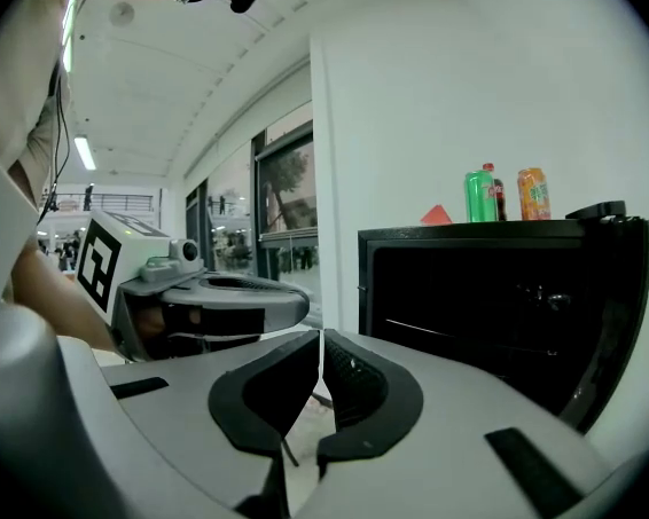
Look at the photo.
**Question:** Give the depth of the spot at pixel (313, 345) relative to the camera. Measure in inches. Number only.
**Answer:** 3.8

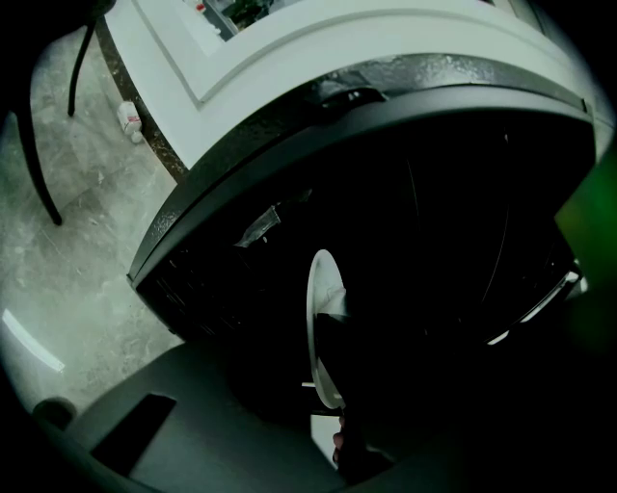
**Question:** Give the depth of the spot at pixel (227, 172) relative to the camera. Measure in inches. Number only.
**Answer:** 2.6

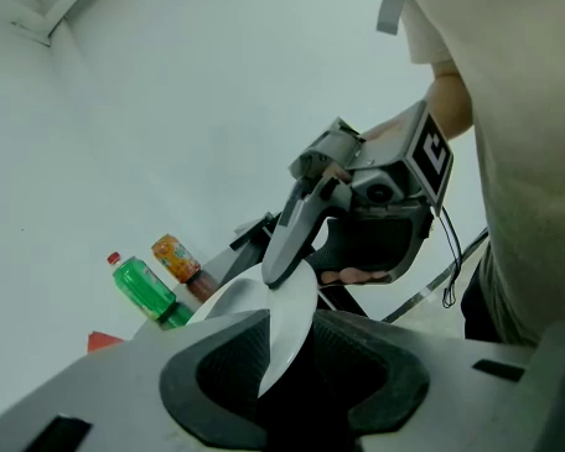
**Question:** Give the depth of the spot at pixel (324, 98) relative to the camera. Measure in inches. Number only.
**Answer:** 25.1

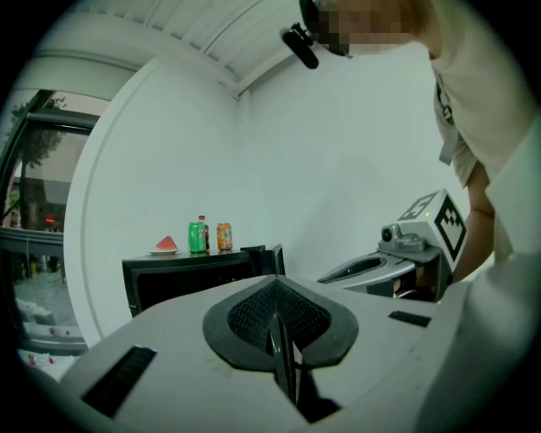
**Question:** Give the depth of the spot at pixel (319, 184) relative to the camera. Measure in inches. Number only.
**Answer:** 25.7

